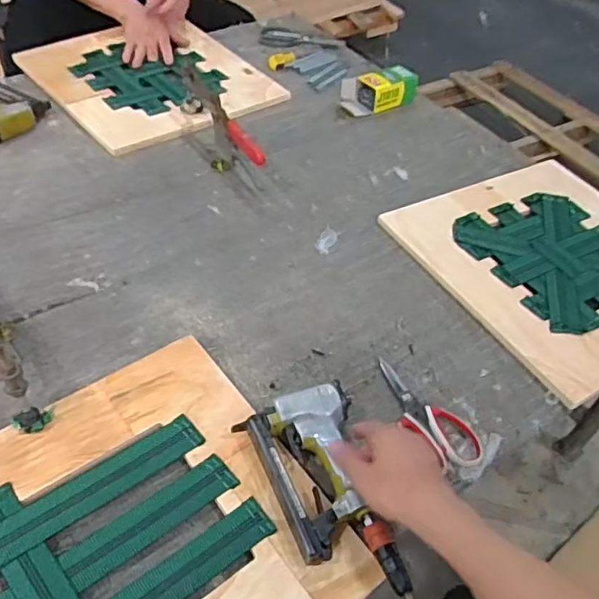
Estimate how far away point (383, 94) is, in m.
1.183
